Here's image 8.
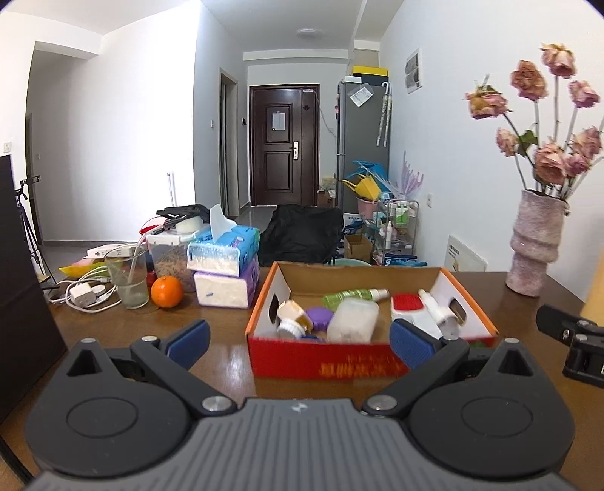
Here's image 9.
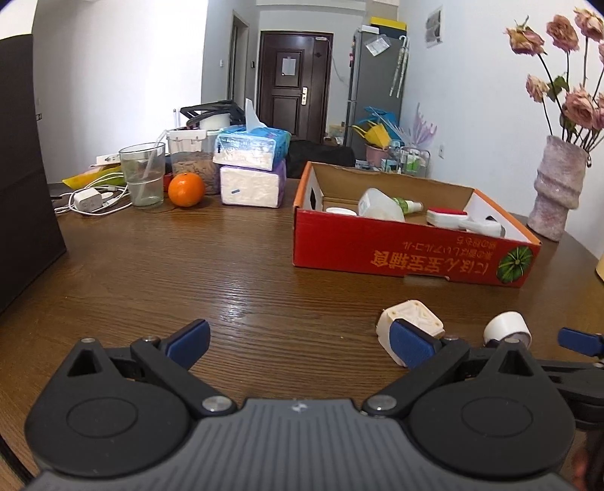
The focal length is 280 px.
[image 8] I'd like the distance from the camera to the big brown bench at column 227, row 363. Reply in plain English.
The camera is 36.1 centimetres from the big brown bench at column 227, row 363.
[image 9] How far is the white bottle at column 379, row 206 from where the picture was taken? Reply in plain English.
Around 35.5 centimetres.
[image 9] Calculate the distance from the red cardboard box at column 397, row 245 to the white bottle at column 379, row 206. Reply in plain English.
Looks like 8.6 centimetres.
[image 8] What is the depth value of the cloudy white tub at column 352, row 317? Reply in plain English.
Depth: 40.2 centimetres.
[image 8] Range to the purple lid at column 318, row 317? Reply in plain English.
The depth is 44.1 centimetres.
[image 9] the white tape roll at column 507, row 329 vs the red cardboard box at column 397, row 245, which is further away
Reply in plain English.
The red cardboard box, it's more distant.
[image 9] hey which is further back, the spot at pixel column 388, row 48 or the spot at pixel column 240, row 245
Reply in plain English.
The spot at pixel column 388, row 48 is the more distant one.
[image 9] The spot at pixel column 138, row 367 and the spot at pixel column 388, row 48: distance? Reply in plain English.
Looks like 318.9 centimetres.
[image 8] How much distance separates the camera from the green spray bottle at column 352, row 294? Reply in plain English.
That's 48.3 centimetres.
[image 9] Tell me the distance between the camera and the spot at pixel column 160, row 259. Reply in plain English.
I'd say 30.9 centimetres.
